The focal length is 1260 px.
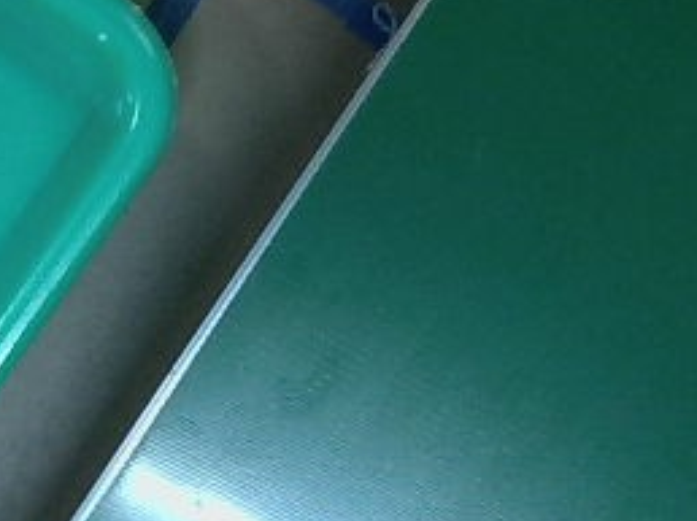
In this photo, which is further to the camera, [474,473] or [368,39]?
[368,39]

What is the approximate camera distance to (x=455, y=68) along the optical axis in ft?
0.835

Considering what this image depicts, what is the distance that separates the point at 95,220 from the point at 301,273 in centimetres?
6.4

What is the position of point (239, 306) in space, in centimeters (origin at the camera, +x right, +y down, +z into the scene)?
(-2.3, 1.0, 26.3)

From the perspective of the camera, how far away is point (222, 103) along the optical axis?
12.66 inches

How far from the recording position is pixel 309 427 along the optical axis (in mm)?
270

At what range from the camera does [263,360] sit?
26.6cm

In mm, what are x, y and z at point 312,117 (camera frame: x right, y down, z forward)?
(-9, -37, 323)

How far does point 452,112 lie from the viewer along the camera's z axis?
256mm

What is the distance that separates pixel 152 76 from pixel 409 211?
7.5cm

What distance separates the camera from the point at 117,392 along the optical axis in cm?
33.8

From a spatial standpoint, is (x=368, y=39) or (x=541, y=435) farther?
(x=368, y=39)

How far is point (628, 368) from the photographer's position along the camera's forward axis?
10.61 inches

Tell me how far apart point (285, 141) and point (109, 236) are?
0.171 feet

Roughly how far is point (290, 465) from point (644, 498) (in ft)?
0.255

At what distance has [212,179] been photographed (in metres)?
0.326

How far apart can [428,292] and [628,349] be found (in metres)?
0.045

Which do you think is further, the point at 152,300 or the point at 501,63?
the point at 152,300

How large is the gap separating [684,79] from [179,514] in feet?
0.462

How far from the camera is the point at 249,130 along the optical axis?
0.323 metres

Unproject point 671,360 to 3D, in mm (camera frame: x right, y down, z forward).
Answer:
(69, 21, 269)
